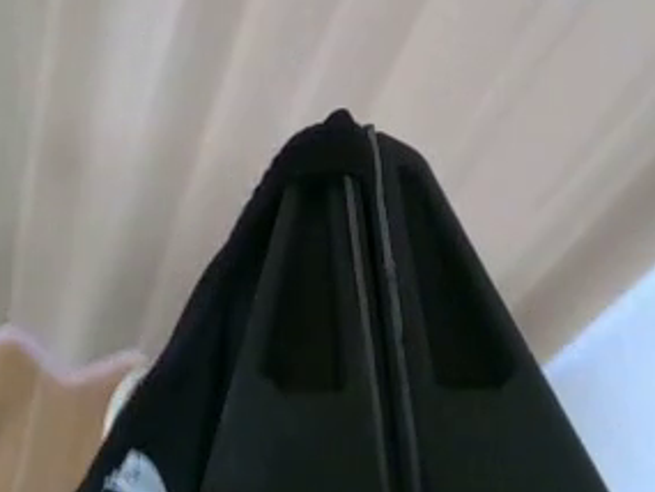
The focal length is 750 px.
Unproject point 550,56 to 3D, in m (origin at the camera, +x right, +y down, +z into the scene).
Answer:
(0.220, -0.186, 0.722)

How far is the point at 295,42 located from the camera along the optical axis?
698 millimetres

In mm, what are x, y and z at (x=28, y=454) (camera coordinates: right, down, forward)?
(-443, 309, 1114)

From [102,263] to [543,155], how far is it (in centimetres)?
58.7

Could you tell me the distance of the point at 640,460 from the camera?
1.020 m

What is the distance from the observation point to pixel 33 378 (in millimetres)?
1180

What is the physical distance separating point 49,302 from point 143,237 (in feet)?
0.699

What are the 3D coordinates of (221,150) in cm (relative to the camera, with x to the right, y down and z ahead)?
(-11.6, -10.7, 82.5)

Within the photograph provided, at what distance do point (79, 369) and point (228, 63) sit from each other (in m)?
0.703

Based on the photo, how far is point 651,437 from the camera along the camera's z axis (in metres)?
1.006

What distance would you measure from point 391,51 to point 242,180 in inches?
10.08

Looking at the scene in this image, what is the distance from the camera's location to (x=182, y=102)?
76.4 centimetres

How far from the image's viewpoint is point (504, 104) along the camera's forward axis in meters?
0.775

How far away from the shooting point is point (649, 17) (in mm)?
689

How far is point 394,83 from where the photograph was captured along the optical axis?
74.7 cm

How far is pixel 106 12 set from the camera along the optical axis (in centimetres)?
66.5
